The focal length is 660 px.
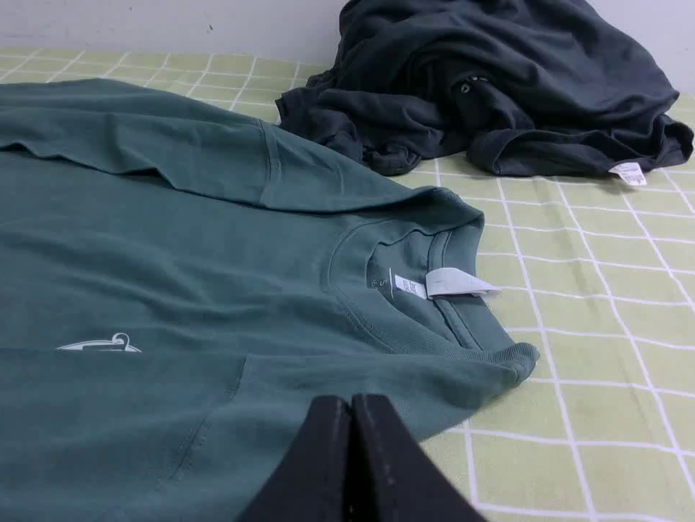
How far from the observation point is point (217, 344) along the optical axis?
30.8 centimetres

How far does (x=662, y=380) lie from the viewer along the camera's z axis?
324mm

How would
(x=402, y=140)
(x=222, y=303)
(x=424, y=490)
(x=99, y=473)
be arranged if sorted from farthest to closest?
(x=402, y=140) > (x=222, y=303) > (x=99, y=473) > (x=424, y=490)

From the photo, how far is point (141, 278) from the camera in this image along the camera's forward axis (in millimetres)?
341

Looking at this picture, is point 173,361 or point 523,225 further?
point 523,225

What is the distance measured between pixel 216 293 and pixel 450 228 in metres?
0.153

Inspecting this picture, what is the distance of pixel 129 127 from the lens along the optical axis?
446mm

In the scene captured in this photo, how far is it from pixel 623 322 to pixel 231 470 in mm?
226

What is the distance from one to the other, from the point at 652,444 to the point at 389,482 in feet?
0.812

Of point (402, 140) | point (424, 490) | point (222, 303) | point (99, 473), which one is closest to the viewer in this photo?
point (424, 490)

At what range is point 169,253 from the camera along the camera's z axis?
1.178 ft

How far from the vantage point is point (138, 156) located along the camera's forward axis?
16.99 inches

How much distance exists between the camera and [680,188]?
19.19 inches

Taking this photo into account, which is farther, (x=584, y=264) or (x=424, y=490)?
(x=584, y=264)

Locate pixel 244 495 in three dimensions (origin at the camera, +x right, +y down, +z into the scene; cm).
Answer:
(-3.9, 8.8, 24.4)

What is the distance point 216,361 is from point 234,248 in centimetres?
9.7

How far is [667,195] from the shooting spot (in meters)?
0.477

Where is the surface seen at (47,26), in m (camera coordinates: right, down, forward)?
(-0.340, -0.266, 0.745)

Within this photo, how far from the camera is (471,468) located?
27.6cm

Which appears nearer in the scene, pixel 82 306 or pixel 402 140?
pixel 82 306

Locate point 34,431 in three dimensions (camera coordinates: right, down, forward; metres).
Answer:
(-0.125, 0.068, 0.260)

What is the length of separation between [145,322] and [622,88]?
1.323 feet

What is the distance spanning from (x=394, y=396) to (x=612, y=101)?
330mm
